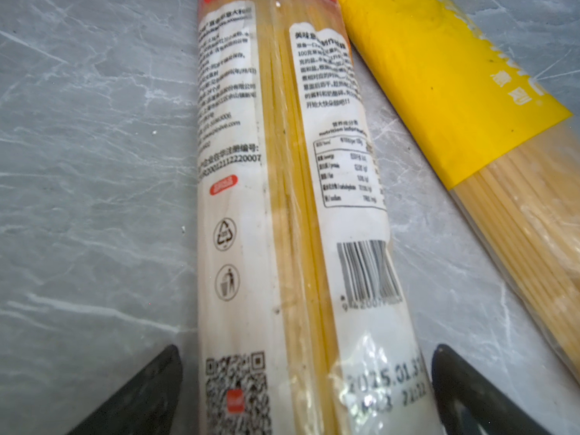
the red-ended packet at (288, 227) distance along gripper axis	1.4 centimeters
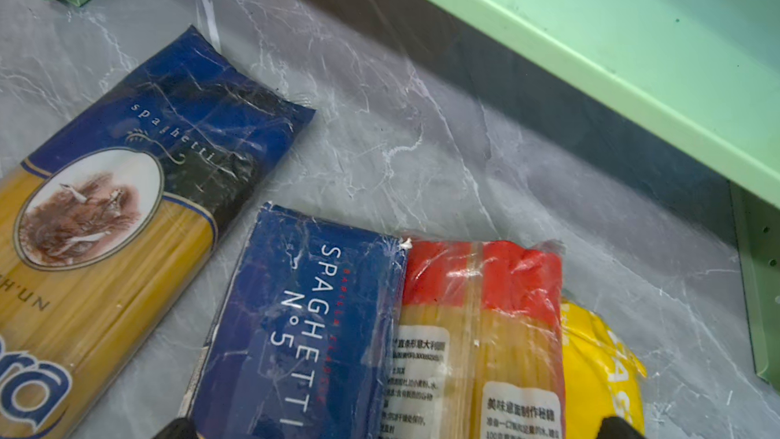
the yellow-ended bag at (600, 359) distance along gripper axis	8.5 centimeters
